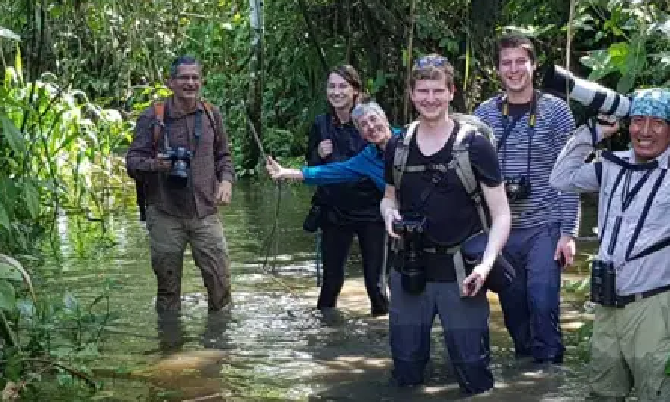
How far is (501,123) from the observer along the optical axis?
759 centimetres

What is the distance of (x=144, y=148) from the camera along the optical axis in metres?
9.08

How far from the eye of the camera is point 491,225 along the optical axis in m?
6.57

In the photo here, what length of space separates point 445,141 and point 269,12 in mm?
10604

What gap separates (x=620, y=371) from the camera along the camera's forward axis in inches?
238

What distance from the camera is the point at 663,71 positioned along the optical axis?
22.2ft

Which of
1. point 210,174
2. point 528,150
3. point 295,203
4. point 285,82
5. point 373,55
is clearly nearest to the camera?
point 528,150

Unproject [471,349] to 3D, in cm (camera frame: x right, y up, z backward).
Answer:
(73, -79, -665)

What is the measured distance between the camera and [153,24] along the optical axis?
1813 centimetres

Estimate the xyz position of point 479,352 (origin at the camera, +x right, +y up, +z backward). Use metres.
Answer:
(0.77, -0.81, -6.67)

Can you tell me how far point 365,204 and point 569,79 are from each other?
310 centimetres

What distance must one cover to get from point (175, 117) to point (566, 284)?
11.0 feet

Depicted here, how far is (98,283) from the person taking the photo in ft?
35.0

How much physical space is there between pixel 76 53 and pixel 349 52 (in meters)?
9.07

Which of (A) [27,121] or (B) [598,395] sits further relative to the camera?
(A) [27,121]

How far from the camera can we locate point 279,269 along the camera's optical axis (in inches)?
453

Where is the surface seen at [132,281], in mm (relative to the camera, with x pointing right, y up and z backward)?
(-1734, -691, -10743)

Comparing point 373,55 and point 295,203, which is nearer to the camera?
point 373,55

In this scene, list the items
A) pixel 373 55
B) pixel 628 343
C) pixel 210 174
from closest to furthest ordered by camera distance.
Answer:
pixel 628 343 < pixel 210 174 < pixel 373 55

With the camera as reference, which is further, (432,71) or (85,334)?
(85,334)

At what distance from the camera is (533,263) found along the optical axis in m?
7.33

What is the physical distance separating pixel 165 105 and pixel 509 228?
342cm

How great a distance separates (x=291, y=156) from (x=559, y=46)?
6304mm
